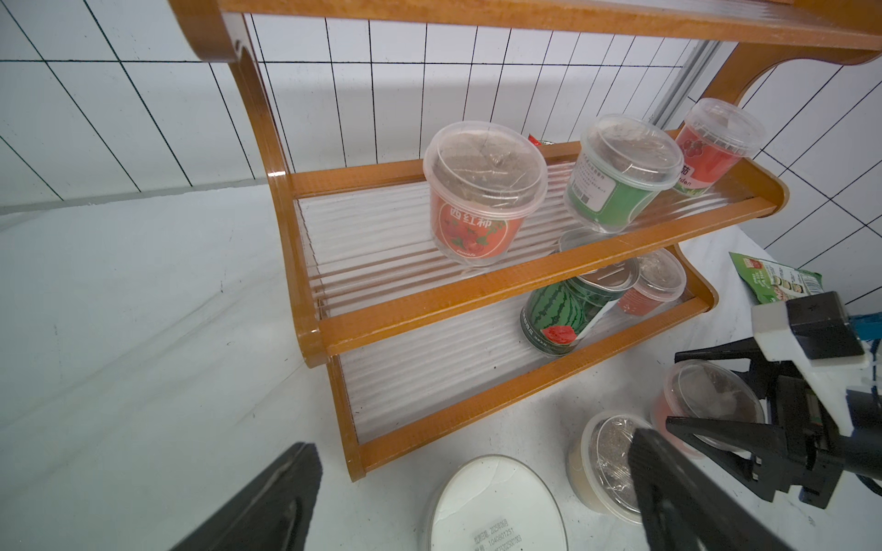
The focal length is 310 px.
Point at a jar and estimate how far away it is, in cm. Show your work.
Location: (493, 505)
Edges: (433, 502), (556, 502)
Span in the image = 556 - 433 = 123 px
Actual span ≈ 7.7 cm
Depth = focal length × actual span / span in the image = 310 × 7.7 / 123 = 19.4 cm
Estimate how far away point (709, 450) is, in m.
0.256
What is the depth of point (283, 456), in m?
0.080
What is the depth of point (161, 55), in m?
0.323
